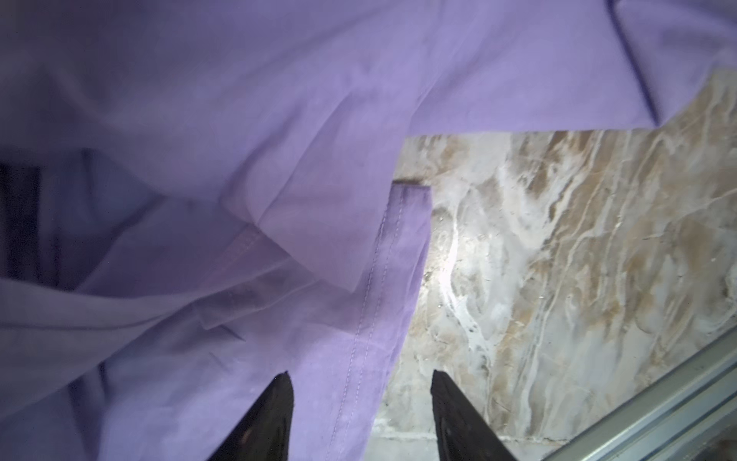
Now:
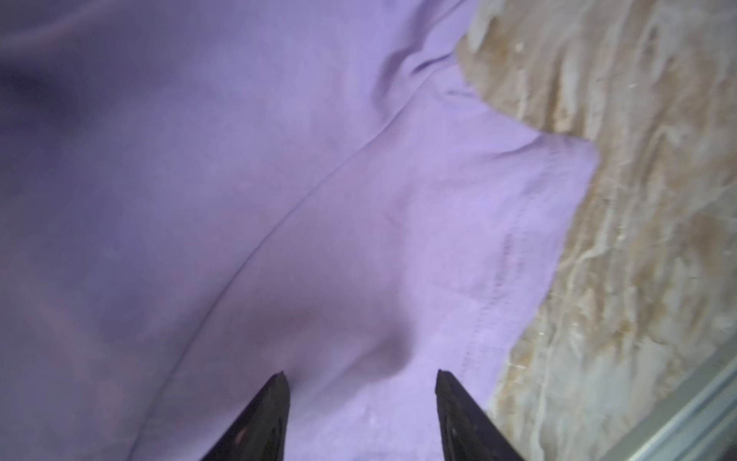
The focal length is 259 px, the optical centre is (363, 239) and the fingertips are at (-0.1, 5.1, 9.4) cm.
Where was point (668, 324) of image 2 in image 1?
[654, 315]
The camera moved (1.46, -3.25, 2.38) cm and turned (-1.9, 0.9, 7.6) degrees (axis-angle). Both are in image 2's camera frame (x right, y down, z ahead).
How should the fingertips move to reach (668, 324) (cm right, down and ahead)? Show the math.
Same point in image 1: (654, 315)
Lens distortion: small
With the camera's turn undone = (654, 315) rotated by (1.9, -0.9, -7.6) degrees = (650, 267)
Disparity in y = 267 - 324 = -57 px
Pixels from centre = 267 - 239 = 28 px
Depth = (focal length * move down - pixels from centre * move ahead) / disparity = (259 * (-3.25) - 28 * 2.38) / (-57) = (-841.75 - 66.64) / (-57) = -908.39 / (-57) = 15.9 cm
Right of the camera ~ 18.7 cm
Down from the camera ~ 4.8 cm
From the fingertips = (right, down, depth) - fingertips = (18.7, 4.8, 15.9) - (-0.1, 5.1, 9.4) = (18.8, -0.3, 6.5) cm
Between the fingers? no
